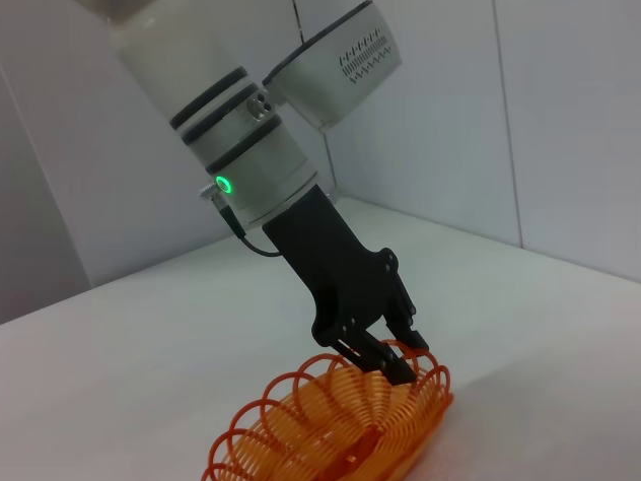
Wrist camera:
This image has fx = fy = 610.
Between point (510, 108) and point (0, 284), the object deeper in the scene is point (0, 284).
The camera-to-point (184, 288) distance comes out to eighty centimetres.
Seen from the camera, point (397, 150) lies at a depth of eighty-two centimetres.
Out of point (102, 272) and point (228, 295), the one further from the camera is point (102, 272).
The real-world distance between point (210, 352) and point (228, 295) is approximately thirteen centimetres.
